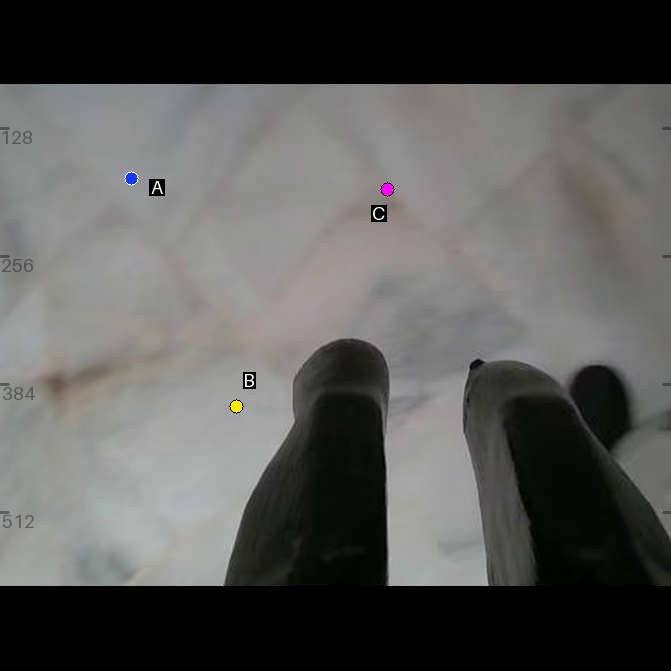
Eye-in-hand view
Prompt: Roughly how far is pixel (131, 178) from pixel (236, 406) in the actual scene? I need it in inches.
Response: about 13.3 in

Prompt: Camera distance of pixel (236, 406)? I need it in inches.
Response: about 26.2 in

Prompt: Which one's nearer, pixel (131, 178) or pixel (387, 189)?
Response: pixel (387, 189)

